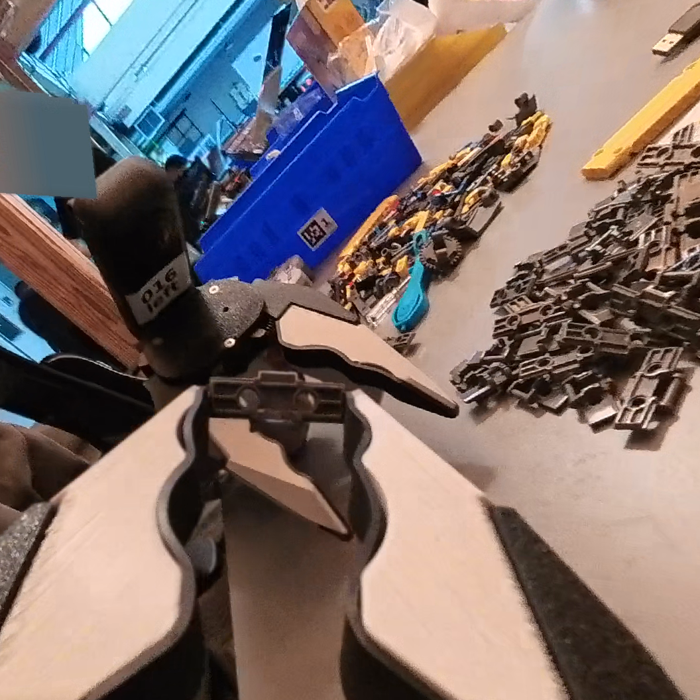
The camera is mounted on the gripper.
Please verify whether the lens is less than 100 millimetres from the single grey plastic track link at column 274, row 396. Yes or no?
no

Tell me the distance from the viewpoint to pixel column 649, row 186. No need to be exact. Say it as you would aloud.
two hundred ninety-nine millimetres

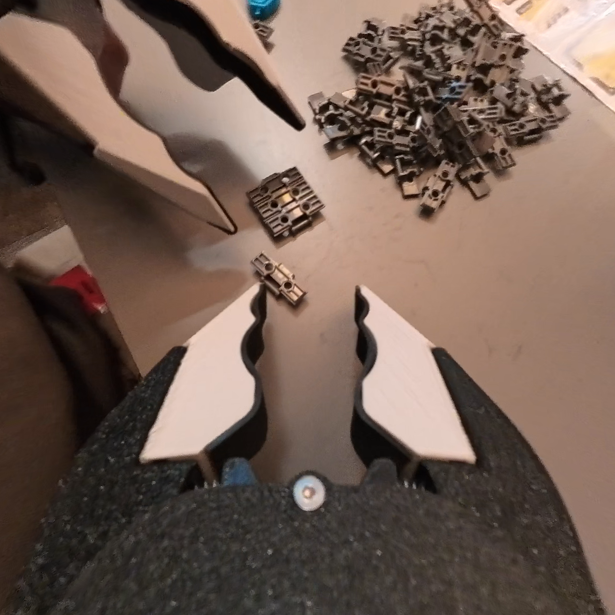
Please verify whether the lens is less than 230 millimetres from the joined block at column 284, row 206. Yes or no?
yes

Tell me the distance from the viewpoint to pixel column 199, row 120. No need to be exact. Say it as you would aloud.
two hundred two millimetres

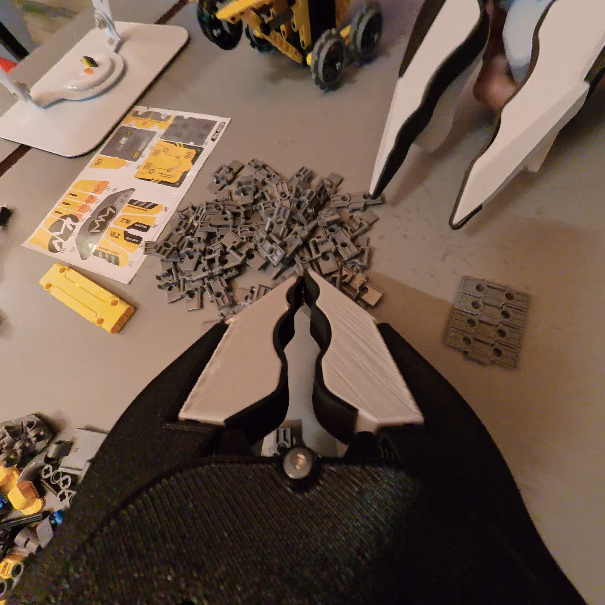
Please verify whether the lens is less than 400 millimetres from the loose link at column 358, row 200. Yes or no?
yes

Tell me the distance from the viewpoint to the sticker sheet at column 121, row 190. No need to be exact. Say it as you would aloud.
two hundred forty-two millimetres

